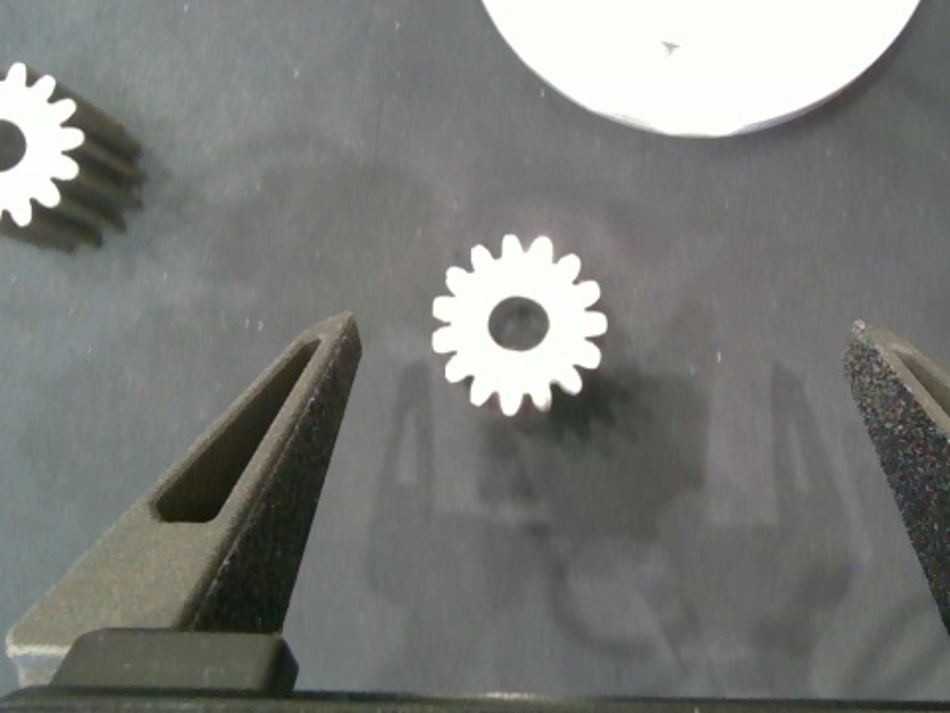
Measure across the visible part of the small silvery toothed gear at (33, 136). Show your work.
Physical size ≈ 4.0 cm
Edges: (12, 234), (47, 75)
Size in pixels = √((47 − 12)² + (234 − 75)²) = 163 px
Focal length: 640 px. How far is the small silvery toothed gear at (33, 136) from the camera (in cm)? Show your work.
Distance = focal length × physical size / size in pixels = 640 × 4.0 / 163 = 15.7 cm
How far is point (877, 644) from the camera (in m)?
0.172
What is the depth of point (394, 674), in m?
0.170
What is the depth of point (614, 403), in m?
0.176
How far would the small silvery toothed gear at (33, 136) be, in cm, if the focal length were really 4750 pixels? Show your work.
Distance = focal length × physical size / size in pixels = 4750 × 4.0 / 163 = 116.6 cm
